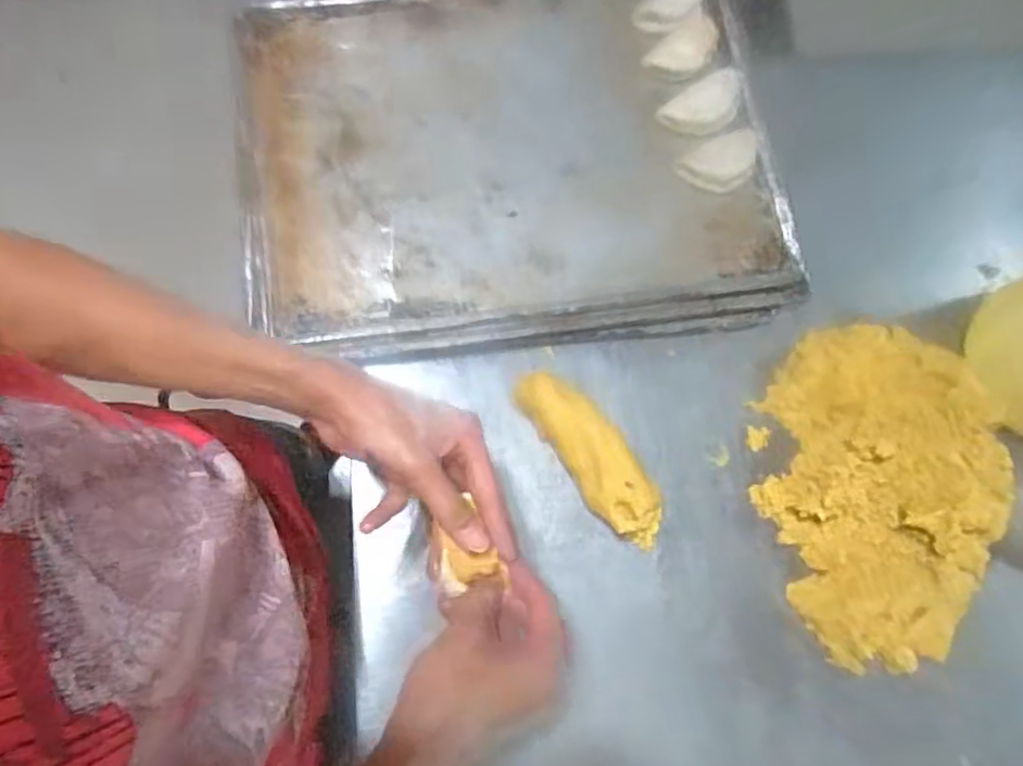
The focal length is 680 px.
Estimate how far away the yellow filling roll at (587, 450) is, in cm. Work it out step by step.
Opposite edges: (532, 371), (653, 546)
Actual span ~ 17.0 cm
Span in pixels = sqrt((653 - 532)**2 + (546 - 371)**2) = 213 px
Distance from the camera = focal length * actual span / span in pixels = 680 * 17.0 / 213 = 54.3 cm
